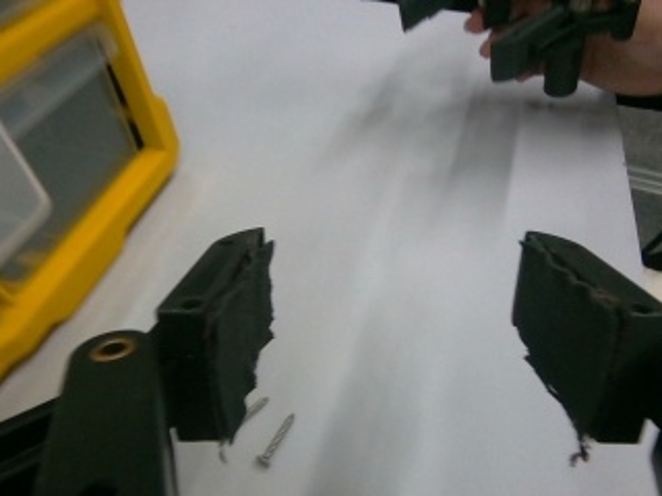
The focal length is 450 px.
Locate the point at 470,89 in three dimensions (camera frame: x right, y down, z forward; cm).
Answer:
(11.6, -13.2, 36.8)

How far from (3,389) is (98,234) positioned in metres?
0.084

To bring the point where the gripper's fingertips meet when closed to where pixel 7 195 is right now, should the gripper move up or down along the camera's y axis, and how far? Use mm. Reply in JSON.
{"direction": "up", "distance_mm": 20}

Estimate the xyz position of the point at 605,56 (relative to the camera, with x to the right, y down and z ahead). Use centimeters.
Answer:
(19.0, -13.3, 30.0)

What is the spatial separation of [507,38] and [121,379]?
0.219 meters

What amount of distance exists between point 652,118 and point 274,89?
5.234ft

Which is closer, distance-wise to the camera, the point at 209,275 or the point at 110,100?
the point at 209,275

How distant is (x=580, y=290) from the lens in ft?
0.253

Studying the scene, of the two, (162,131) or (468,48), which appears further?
(468,48)

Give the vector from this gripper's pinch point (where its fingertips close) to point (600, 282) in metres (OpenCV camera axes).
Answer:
(0.033, -0.002, -0.036)

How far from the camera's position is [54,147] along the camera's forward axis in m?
0.218

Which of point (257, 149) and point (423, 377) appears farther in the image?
point (257, 149)

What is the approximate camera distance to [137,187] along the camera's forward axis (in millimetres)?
267

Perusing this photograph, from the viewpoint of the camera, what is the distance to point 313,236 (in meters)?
0.273

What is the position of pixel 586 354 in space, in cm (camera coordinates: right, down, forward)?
(4.4, 1.8, 7.5)

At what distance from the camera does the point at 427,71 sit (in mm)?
387

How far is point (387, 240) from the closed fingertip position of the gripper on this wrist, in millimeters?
158

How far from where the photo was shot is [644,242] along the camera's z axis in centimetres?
115.1

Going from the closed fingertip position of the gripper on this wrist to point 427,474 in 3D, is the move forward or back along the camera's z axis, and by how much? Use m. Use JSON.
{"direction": "forward", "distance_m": 0.075}

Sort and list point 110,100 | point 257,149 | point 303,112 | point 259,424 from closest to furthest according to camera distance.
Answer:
point 259,424 < point 110,100 < point 257,149 < point 303,112

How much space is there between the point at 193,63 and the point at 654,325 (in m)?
0.413

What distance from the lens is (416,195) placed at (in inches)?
11.55

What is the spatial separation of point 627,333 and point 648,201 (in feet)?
4.852

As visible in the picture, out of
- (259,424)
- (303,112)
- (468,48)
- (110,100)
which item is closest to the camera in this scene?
(259,424)

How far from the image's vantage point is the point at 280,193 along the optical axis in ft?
0.974

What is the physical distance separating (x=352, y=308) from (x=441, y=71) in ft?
0.827

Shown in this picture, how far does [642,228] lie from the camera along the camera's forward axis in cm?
118.2
